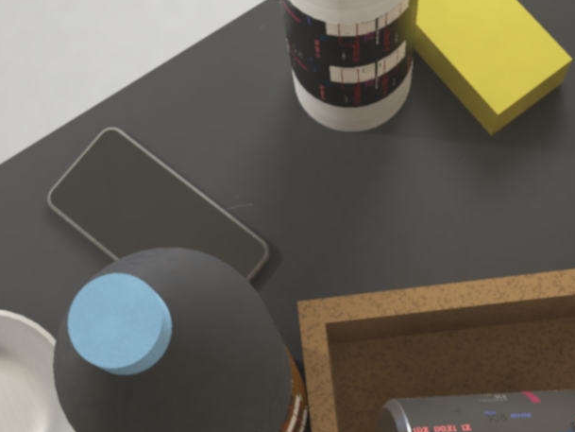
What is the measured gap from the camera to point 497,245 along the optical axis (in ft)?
2.061

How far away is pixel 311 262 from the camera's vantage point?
0.634 metres

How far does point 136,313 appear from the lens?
0.314 metres

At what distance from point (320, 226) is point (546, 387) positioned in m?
0.167

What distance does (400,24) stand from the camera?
0.538 m

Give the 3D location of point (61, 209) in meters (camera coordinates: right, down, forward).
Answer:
(-0.145, -0.004, 0.649)

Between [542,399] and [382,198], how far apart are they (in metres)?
0.168

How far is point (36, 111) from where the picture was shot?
143.6 centimetres

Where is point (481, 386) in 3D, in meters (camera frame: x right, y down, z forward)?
(0.115, 0.101, 0.602)

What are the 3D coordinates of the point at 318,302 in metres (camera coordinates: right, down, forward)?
(0.017, 0.047, 0.551)

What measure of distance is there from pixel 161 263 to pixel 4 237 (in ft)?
1.022

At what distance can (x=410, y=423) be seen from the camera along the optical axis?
1.686 ft

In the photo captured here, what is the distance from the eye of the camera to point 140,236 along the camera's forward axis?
0.639 m

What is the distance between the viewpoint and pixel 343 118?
2.088 feet

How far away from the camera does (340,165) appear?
65.1 centimetres
